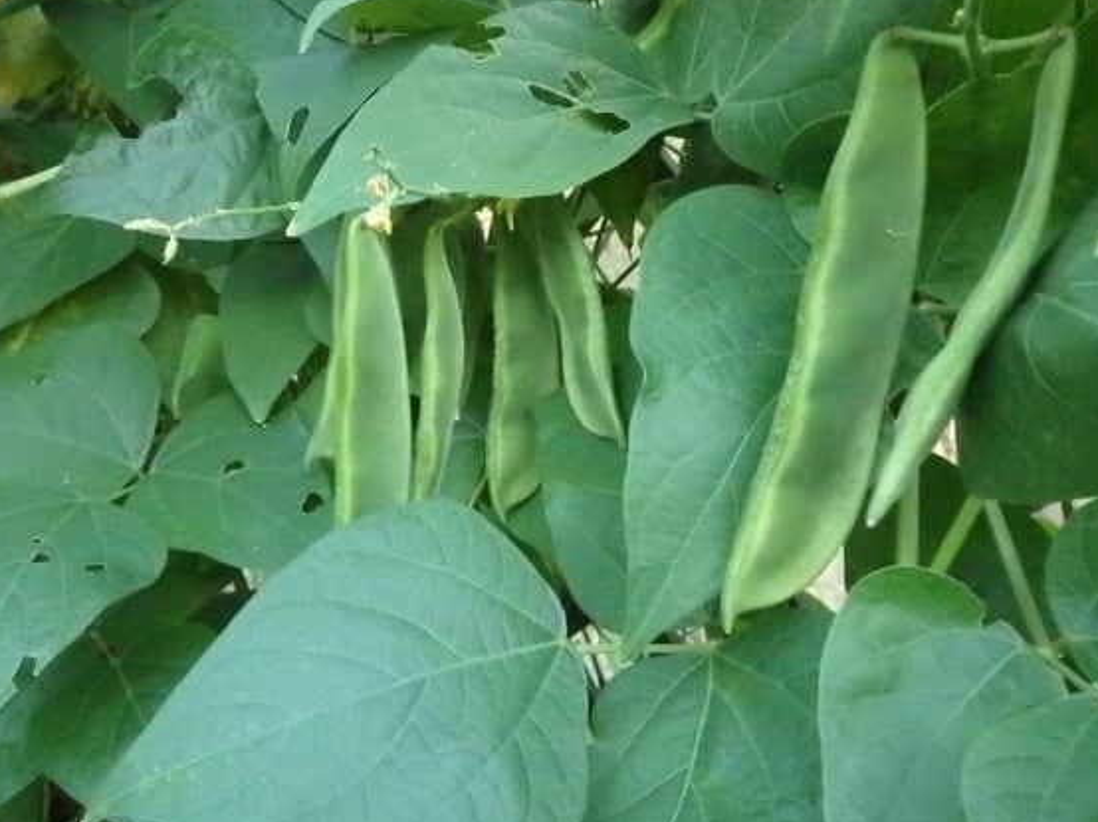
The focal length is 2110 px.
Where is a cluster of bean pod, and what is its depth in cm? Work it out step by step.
Position in the image: (522, 355)
Endpoints: (331, 462), (585, 252)
Span in the image = √((585 − 331)² + (462 − 252)²) = 330 px
Real span ≈ 9.1 cm
Depth = focal length × real span / span in the image = 2110 × 9.1 / 330 = 58.2 cm
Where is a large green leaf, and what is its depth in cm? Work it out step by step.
Position in the image: (377, 708)
Endpoints: (92, 803), (575, 656)
Span in the image = √((575 − 92)² + (803 − 656)²) = 505 px
Real span ≈ 11.7 cm
Depth = focal length × real span / span in the image = 2110 × 11.7 / 505 = 48.9 cm
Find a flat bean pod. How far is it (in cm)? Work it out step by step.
Position in the image: (839, 343)
Endpoints: (768, 605), (910, 52)
Span in the image = √((910 − 768)² + (605 − 52)²) = 571 px
Real span ≈ 13.6 cm
Depth = focal length × real span / span in the image = 2110 × 13.6 / 571 = 50.3 cm
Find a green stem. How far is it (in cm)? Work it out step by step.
Position in the image: (1015, 575)
Endpoints: (988, 502), (1043, 646)
Span in the image = √((1043 − 988)² + (646 − 502)²) = 154 px
Real span ≈ 3.9 cm
Depth = focal length × real span / span in the image = 2110 × 3.9 / 154 = 53.4 cm
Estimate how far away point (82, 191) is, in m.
0.640
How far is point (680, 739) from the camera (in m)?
0.514
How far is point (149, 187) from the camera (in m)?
0.640
